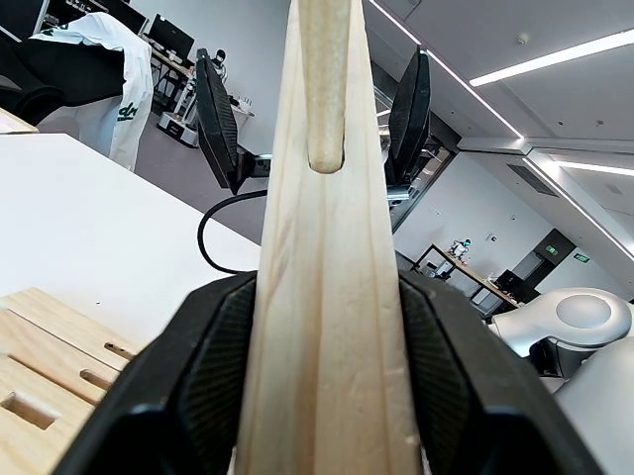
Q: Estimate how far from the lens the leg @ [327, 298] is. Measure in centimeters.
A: 7.8
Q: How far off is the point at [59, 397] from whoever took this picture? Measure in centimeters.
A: 23.0
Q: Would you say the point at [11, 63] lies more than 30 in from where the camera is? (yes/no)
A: Yes
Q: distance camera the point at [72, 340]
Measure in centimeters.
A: 27.3
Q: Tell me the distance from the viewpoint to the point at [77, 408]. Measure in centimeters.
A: 23.1
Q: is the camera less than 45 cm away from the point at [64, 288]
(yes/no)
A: Yes
